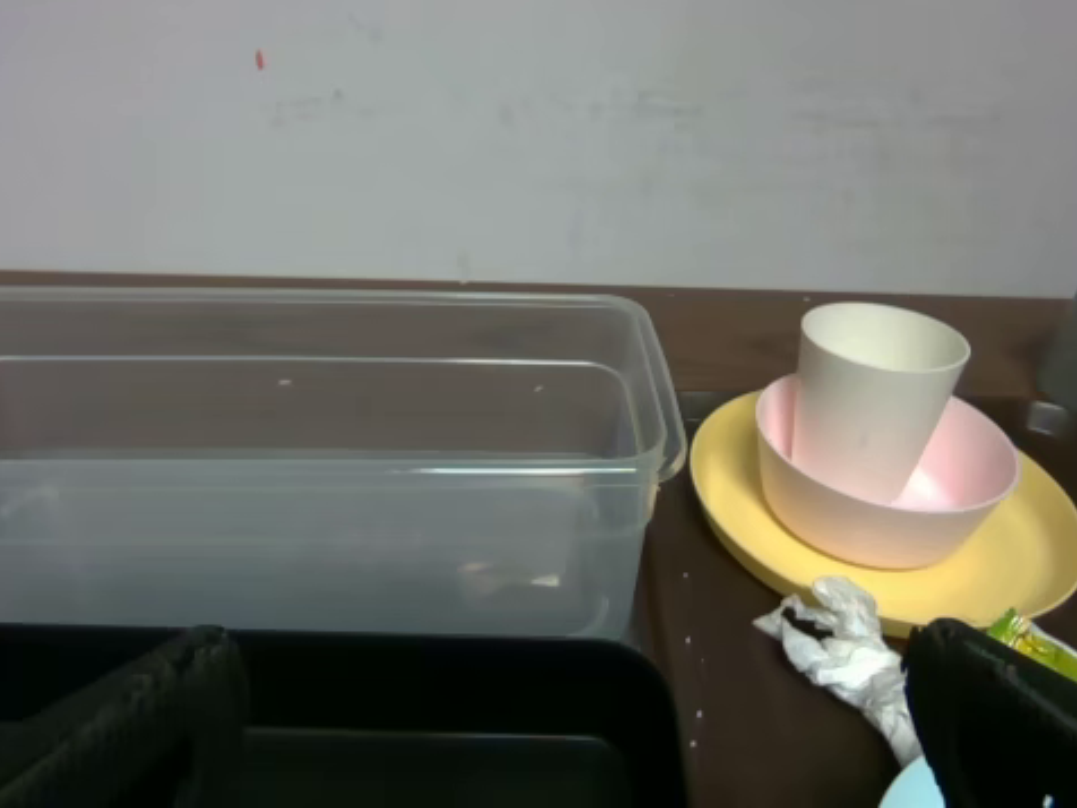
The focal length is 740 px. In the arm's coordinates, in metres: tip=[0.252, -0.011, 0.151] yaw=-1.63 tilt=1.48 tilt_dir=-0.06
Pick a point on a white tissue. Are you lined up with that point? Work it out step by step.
White tissue: pixel (849, 662)
Going straight down, the gripper lands: below the image
Error right in the image ≈ 0.111 m
Error up in the image ≈ 0.117 m
Image right, in the arm's axes = (cos(yaw), sin(yaw)) = (cos(-1.63), sin(-1.63)) = (-0.059, -0.998)
Image up, in the arm's axes = (-sin(yaw), cos(yaw)) = (0.998, -0.059)
Move = error right × image right + error up × image up = 0.111 × (-0.059, -0.998) + 0.117 × (0.998, -0.059) = (0.110, -0.118) m
New position = tip + move = (0.252, -0.011) + (0.110, -0.118) = (0.362, -0.129) m
Length of the move = √(0.110² + (-0.118)²) = 0.161 m
Lined up (within 0.02 m)? 0.161 ≥ 0.02, so no
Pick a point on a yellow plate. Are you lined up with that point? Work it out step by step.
Yellow plate: pixel (1021, 562)
Going straight down, the gripper lands: below the image
Error right in the image ≈ 0.214 m
Error up in the image ≈ 0.182 m
Image right, in the arm's axes = (cos(yaw), sin(yaw)) = (cos(-1.63), sin(-1.63)) = (-0.059, -0.998)
Image up, in the arm's axes = (-sin(yaw), cos(yaw)) = (0.998, -0.059)
Move = error right × image right + error up × image up = 0.214 × (-0.059, -0.998) + 0.182 × (0.998, -0.059) = (0.169, -0.224) m
New position = tip + move = (0.252, -0.011) + (0.169, -0.224) = (0.421, -0.235) m
Length of the move = √(0.169² + (-0.224)²) = 0.281 m
Lined up (within 0.02 m)? 0.281 ≥ 0.02, so no
